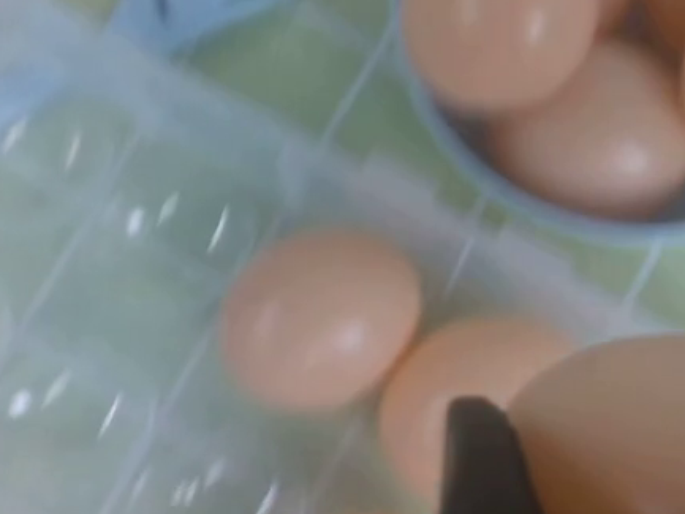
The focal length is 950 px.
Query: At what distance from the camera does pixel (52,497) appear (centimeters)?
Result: 26.0 centimeters
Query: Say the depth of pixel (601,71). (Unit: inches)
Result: 9.2 inches
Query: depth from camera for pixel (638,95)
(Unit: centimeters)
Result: 23.4 centimeters
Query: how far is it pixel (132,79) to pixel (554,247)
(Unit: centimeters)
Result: 12.8 centimeters
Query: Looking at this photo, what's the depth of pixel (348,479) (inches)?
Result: 10.0 inches
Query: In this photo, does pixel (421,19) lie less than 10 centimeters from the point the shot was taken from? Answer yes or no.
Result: No
